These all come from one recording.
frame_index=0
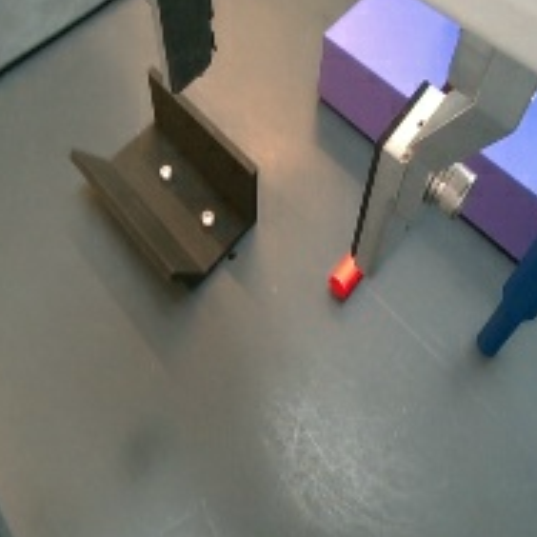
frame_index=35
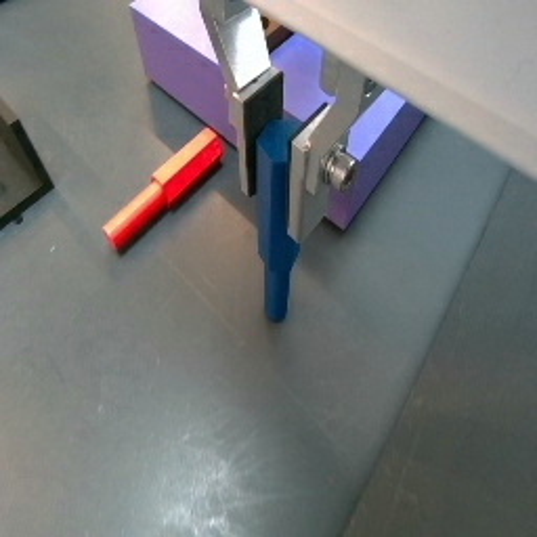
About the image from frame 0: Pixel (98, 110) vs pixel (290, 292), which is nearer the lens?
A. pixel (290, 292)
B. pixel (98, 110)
A
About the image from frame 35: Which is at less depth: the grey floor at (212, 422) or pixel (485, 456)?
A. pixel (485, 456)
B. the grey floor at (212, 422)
A
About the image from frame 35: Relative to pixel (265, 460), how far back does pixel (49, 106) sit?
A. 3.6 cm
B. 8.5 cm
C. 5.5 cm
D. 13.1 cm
D
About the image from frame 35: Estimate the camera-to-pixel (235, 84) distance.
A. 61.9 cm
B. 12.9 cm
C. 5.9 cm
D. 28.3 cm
B
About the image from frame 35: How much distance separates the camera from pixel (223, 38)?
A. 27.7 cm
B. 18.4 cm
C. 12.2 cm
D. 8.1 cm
C
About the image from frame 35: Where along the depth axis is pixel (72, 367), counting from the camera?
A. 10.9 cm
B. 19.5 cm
B
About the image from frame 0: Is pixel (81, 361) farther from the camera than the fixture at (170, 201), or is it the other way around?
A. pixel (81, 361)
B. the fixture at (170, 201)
B
